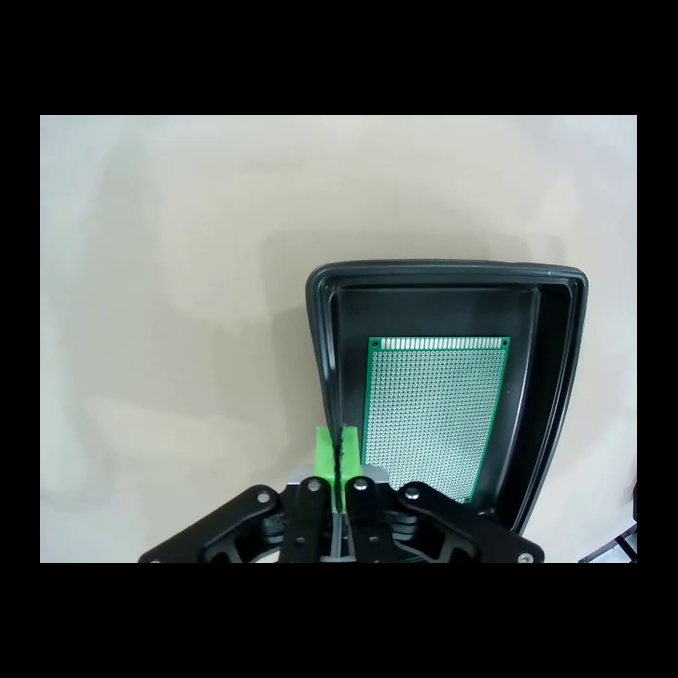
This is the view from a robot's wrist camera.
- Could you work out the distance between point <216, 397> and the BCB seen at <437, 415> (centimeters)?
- 11.4 cm
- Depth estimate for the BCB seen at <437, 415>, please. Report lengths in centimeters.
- 16.7 cm
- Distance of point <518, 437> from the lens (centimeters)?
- 18.7 cm
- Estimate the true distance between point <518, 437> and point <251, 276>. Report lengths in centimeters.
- 18.2 cm
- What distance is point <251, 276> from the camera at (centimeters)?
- 14.9 cm
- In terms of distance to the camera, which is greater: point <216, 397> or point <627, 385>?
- point <627, 385>
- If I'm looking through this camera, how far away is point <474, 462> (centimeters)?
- 19.0 cm
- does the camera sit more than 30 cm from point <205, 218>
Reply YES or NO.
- NO
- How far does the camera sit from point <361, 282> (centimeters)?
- 12.4 cm
